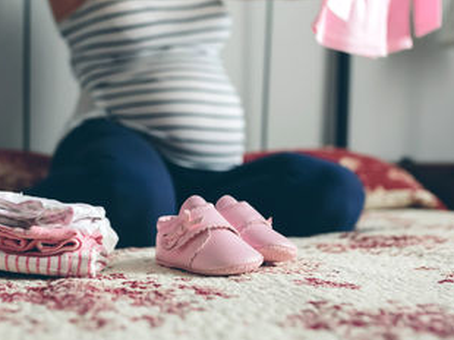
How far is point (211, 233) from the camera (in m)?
0.62
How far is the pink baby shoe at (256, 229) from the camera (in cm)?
66.5
